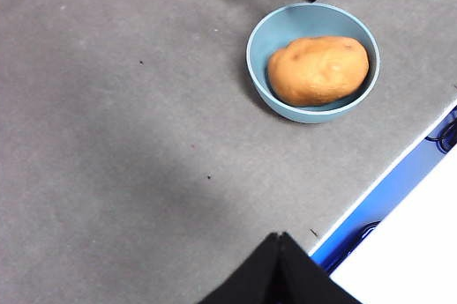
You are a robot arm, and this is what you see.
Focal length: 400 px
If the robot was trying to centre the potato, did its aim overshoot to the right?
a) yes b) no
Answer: b) no
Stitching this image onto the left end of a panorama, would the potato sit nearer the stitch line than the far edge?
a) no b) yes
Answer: b) yes
